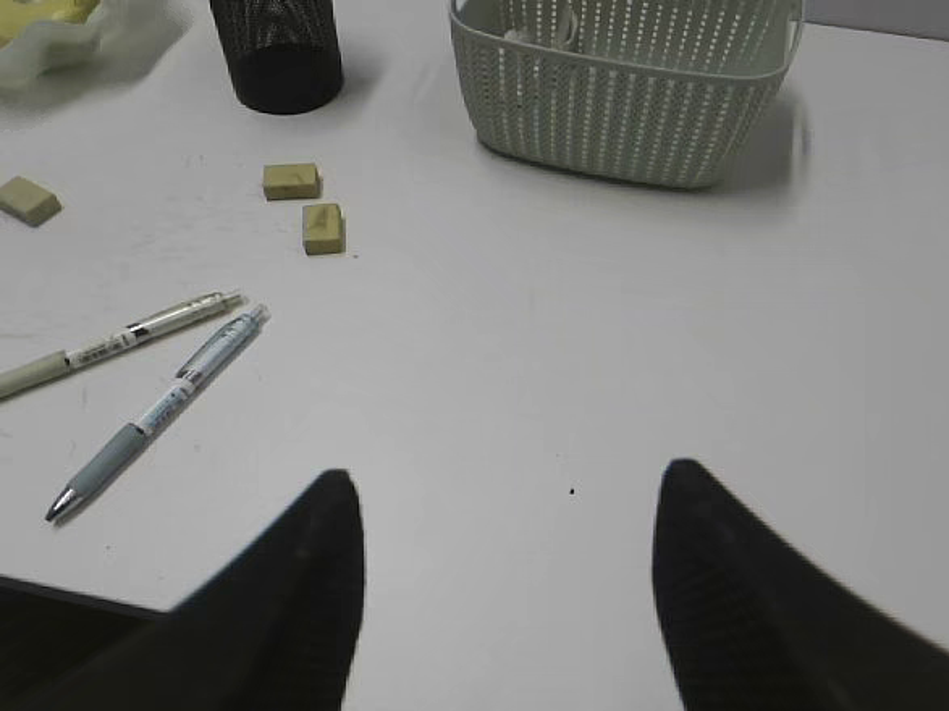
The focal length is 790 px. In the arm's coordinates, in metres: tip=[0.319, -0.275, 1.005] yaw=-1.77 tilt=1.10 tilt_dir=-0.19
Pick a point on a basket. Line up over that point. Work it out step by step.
Basket: pixel (621, 97)
Where the gripper would land: below the image
Gap right in the image ≈ 0.068 m
Gap up in the image ≈ 0.342 m
Image right, in the arm's axes = (cos(yaw), sin(yaw)) = (cos(-1.77), sin(-1.77)) = (-0.198, -0.980)
Image up, in the arm's axes = (-sin(yaw), cos(yaw)) = (0.980, -0.198)
Move = gap right × image right + gap up × image up = 0.068 × (-0.198, -0.980) + 0.342 × (0.980, -0.198) = (0.322, -0.134) m
New position = tip + move = (0.319, -0.275) + (0.322, -0.134) = (0.641, -0.409) m
Distance to move = √(0.322² + (-0.134)²) = 0.349 m
Already lined up (within 0.02 m)? 0.349 ≥ 0.02, so no
